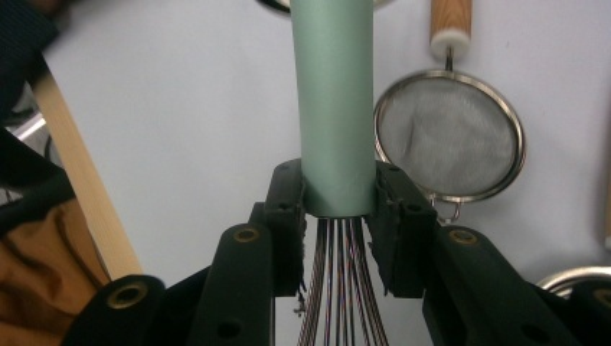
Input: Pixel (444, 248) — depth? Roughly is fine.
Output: 7 centimetres
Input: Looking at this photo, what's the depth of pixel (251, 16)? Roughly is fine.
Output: 23 centimetres
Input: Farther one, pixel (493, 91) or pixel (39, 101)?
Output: pixel (39, 101)
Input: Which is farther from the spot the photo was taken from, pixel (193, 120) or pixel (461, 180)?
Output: pixel (193, 120)
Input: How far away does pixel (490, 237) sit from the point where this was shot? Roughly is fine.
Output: 15 centimetres
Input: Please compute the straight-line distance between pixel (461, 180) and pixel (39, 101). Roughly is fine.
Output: 33 centimetres
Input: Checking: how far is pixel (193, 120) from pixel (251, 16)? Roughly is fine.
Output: 9 centimetres
